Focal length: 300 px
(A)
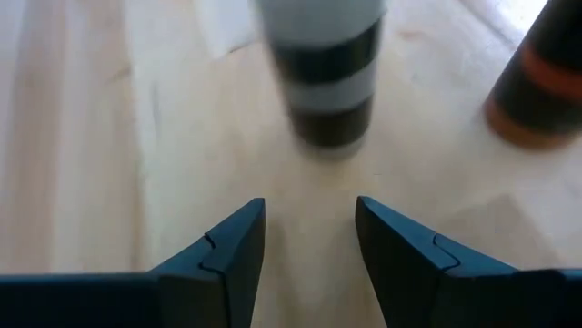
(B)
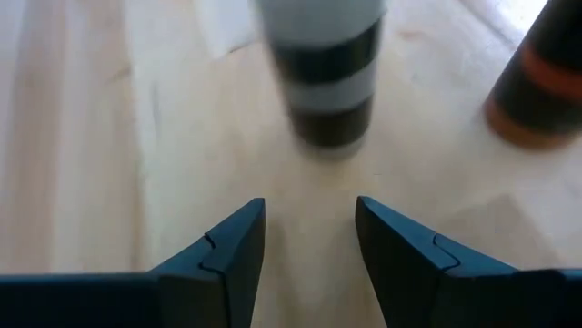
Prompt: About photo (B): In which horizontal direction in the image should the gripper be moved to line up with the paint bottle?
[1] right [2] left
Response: [1] right

